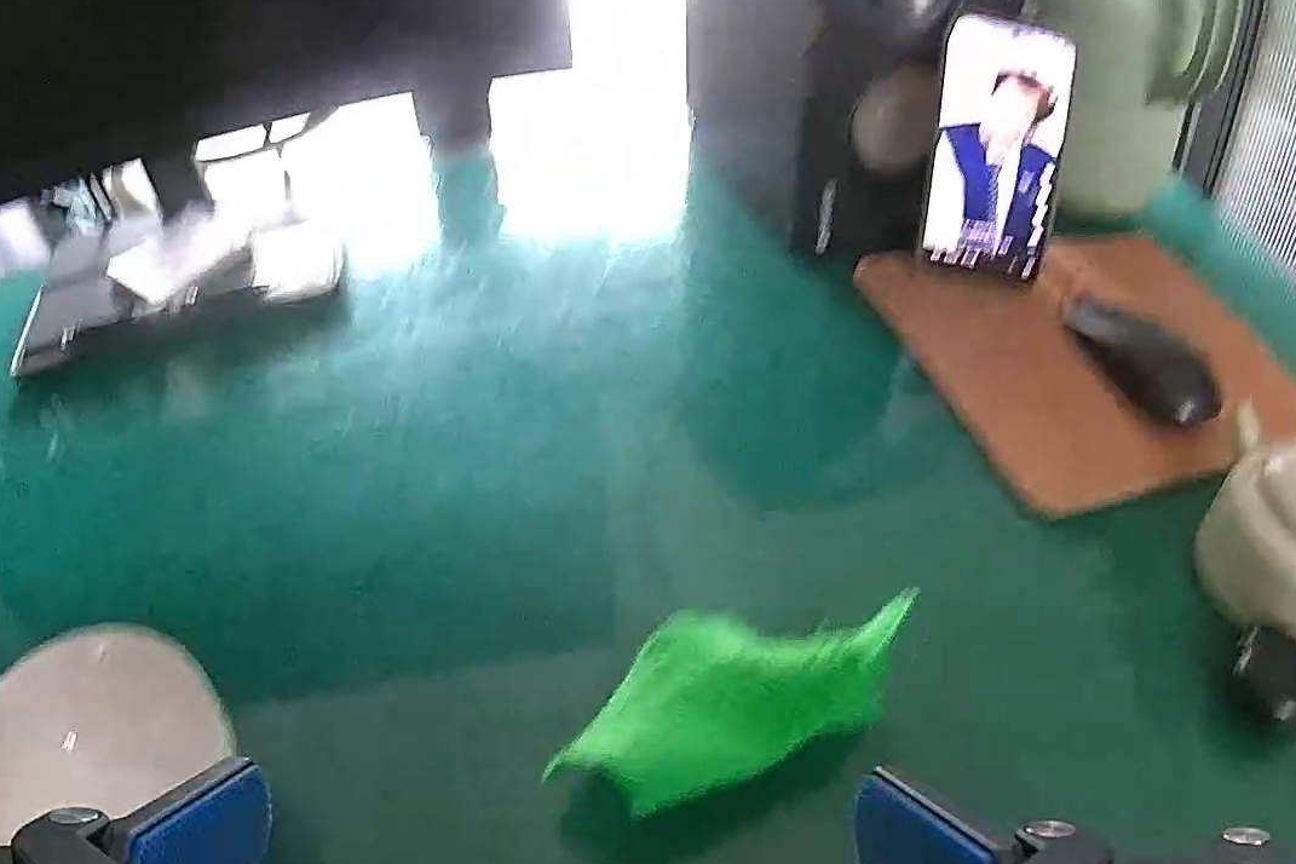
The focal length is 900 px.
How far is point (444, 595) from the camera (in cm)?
35.5
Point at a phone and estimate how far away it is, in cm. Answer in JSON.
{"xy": [1006, 76], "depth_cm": 38.1}
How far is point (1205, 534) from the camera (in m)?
0.327
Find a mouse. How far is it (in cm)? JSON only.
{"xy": [1153, 366], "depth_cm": 37.9}
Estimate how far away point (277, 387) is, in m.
0.449
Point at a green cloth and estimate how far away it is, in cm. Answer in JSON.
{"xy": [716, 698], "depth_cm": 28.3}
